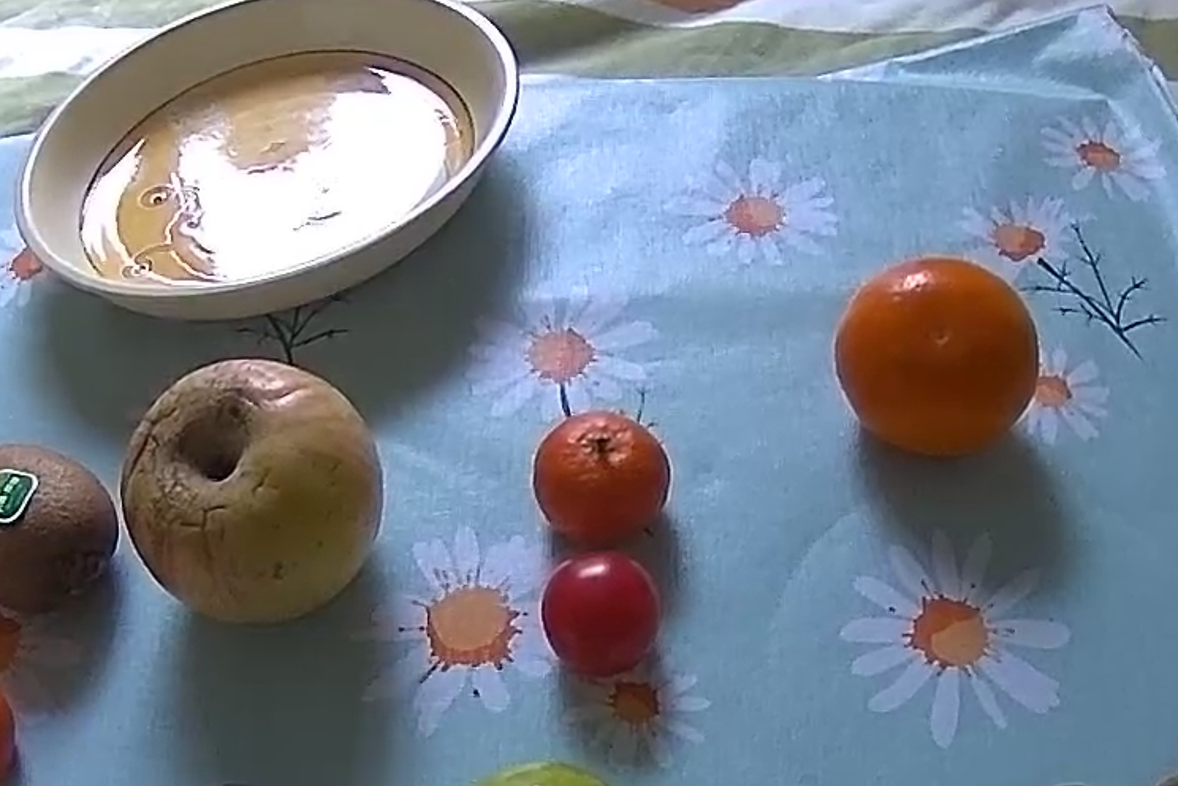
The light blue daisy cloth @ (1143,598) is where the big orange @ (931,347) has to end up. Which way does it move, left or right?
right
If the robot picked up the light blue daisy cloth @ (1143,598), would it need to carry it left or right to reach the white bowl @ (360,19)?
left
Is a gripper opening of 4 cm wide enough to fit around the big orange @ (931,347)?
nope
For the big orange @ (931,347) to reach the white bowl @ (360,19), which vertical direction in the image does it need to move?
up
